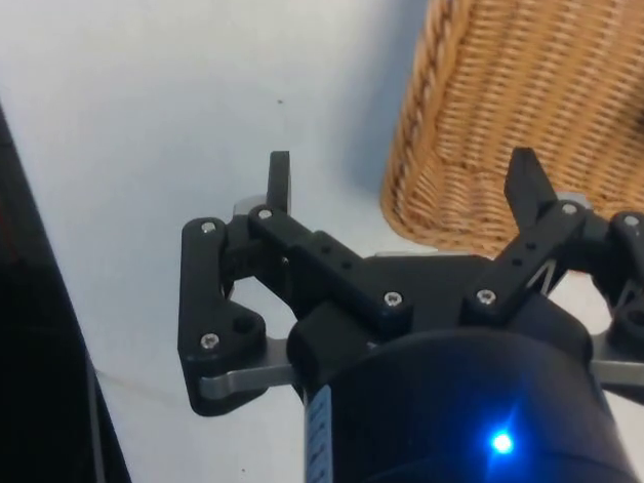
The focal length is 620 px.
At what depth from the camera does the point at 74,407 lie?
1271mm

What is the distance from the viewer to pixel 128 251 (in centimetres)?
47.5

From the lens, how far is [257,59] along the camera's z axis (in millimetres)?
381

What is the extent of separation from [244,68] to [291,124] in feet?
0.150

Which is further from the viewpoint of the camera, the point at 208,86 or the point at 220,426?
the point at 220,426

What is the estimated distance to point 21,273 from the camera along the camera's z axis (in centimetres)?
148.6

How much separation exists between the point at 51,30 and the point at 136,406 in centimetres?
35.0

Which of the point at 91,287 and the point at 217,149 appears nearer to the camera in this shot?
the point at 217,149

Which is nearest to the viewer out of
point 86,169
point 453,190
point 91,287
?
point 453,190

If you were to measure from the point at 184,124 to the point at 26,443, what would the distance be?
1.036 m

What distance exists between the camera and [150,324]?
1.710ft

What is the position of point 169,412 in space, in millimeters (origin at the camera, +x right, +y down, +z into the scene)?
(-144, 162, 589)

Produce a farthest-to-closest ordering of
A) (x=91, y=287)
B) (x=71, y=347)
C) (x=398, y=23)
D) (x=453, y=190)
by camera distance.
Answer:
(x=71, y=347), (x=91, y=287), (x=453, y=190), (x=398, y=23)

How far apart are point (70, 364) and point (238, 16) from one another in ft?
3.825

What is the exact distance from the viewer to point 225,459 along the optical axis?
0.629 metres

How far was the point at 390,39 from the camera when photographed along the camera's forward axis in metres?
0.368

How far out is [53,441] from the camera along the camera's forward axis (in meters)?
1.209

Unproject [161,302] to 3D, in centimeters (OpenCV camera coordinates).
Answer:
(-13.0, 4.9, 50.4)

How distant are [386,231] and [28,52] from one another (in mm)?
258

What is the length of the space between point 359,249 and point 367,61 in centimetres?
14.2

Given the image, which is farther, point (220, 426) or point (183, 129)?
point (220, 426)

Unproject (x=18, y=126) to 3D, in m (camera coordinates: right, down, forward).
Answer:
(-0.200, -0.076, 0.419)

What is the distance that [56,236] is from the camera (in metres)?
0.472
